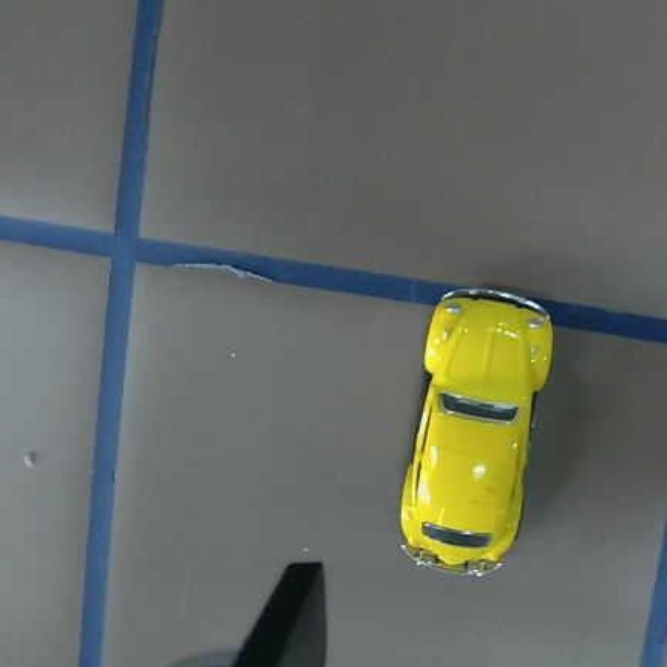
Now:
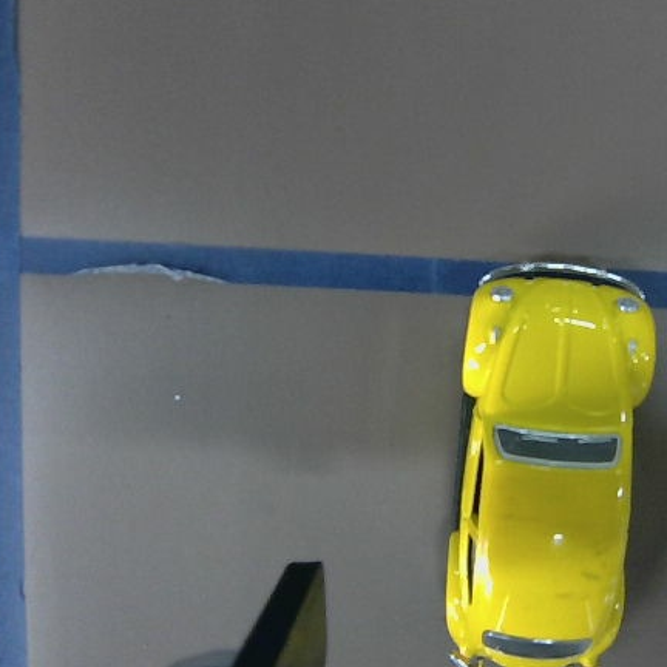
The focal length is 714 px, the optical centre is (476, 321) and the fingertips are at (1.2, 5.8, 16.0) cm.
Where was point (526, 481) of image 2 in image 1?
[456, 427]
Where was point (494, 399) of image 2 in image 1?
[442, 375]
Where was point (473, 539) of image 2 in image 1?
[420, 463]
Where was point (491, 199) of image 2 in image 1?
[455, 242]
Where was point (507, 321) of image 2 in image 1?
[455, 326]
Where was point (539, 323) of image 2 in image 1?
[475, 329]
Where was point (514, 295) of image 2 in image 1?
[462, 309]
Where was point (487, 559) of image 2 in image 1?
[427, 474]
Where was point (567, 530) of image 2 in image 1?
[480, 461]
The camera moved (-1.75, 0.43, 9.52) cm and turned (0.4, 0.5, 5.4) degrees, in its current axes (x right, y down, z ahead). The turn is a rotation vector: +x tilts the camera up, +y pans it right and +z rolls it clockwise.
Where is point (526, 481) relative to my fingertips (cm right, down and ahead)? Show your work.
Match in image 1: (456, 427)
Lens distortion: small
Without the rotation = (456, 427) rotated by (-0.4, -0.5, -5.4) degrees = (460, 434)
Parallax in x = 460 − 526 = -66 px
Pixels from centre = 460 − 476 = -16 px
Depth = (focal length × move right − pixels from centre × move ahead) / parallax = (714 × (-1.75) − (-16) × 9.52) / (-66) = (-1249.5 − (-152.32)) / (-66) = -1097.18 / (-66) = 16.6 cm
Right of the camera = (x − centre x) × depth / focal length = (526 − 476) × 16.6 / 714 = 1.2 cm
Down from the camera = (y − centre y) × depth / focal length = (481 − 321) × 16.6 / 714 = 3.7 cm
Offset = (right, down, depth) − fingertips = (1.2, 3.7, 16.6) − (1.2, 5.8, 16.0) = (0.0, -2.1, 0.6) cm
If I closed now, would that point be between the fingertips? no
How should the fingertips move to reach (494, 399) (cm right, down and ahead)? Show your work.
Match in image 1: (442, 375)
Lens distortion: small
Without the rotation = (442, 375) rotated by (-0.4, -0.5, -5.4) degrees = (441, 383)
Parallax in x = 441 − 494 = -53 px
Pixels from centre = 441 − 476 = -35 px
Depth = (focal length × move right − pixels from centre × move ahead) / parallax = (714 × (-1.75) − (-35) × 9.52) / (-53) = (-1249.5 − (-333.2)) / (-53) = -916.3 / (-53) = 17.3 cm
Right of the camera = (x − centre x) × depth / focal length = (494 − 476) × 17.3 / 714 = 0.4 cm
Down from the camera = (y − centre y) × depth / focal length = (399 − 321) × 17.3 / 714 = 1.9 cm
Offset = (right, down, depth) − fingertips = (0.4, 1.9, 17.3) − (1.2, 5.8, 16.0) = (-0.8, -3.9, 1.3) cm
If I closed now, would that point be between the fingertips? no
